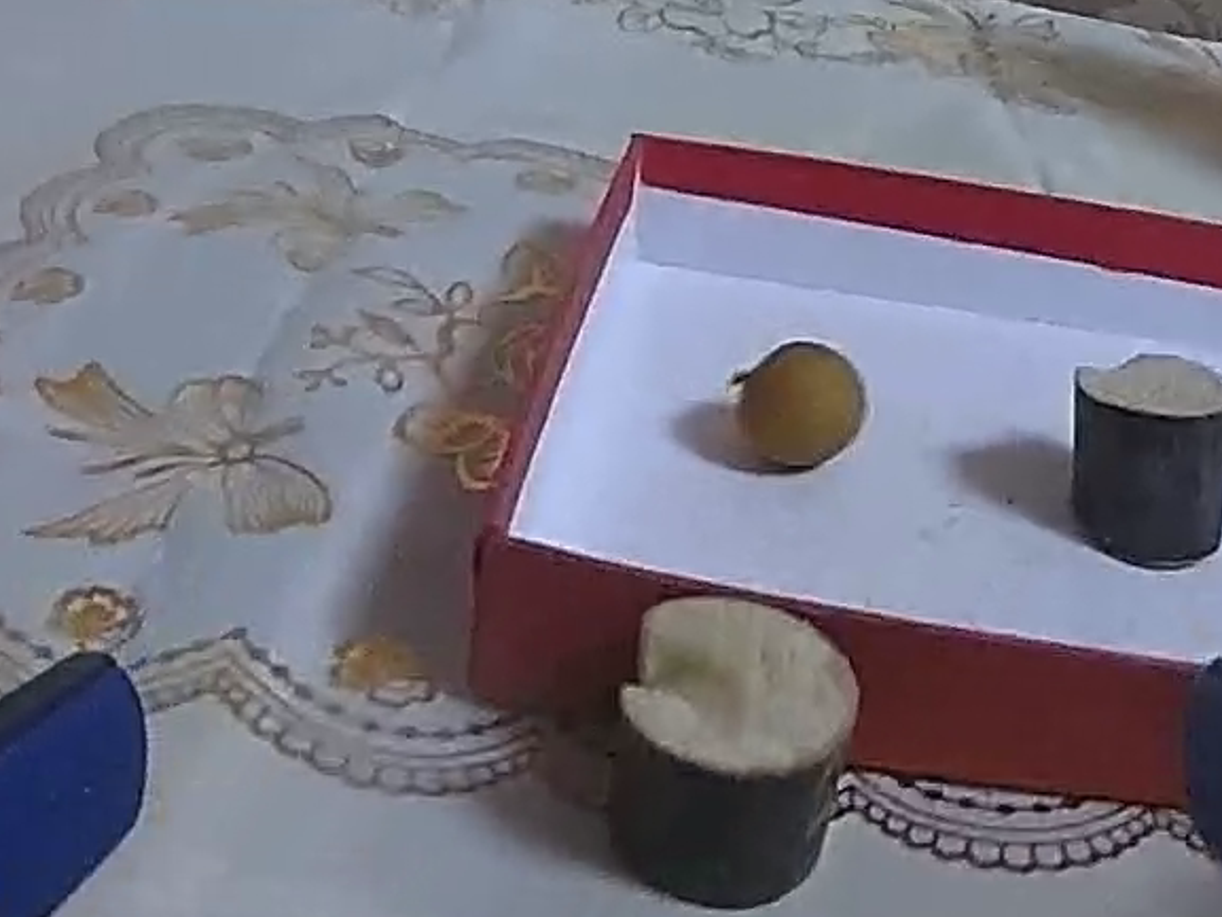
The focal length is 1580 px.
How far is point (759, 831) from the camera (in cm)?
21.1
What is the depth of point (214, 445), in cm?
30.7
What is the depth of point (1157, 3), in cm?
101.2
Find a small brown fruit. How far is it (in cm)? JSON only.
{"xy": [799, 403], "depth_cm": 31.9}
